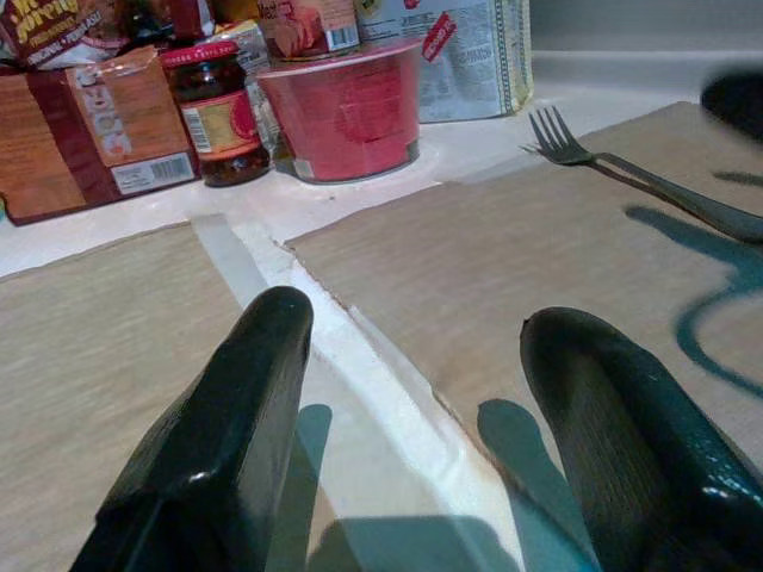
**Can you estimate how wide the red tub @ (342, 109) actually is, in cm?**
About 10.6 cm across.

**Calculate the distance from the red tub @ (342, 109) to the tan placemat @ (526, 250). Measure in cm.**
Looks like 17.9 cm.

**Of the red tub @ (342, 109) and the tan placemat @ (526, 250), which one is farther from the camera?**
The red tub is more distant.

